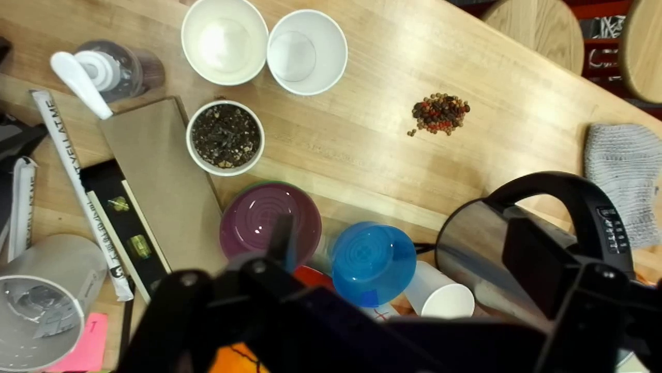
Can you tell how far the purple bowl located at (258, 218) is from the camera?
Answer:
0.483 meters.
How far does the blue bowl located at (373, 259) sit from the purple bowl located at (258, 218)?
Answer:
0.183 meters.
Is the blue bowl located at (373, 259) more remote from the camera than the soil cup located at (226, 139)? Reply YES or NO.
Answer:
YES.
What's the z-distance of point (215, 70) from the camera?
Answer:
0.422 meters.
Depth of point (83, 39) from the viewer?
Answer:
0.389 meters.
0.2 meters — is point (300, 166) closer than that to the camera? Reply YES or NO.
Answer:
NO.
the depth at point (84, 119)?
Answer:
0.408 meters.
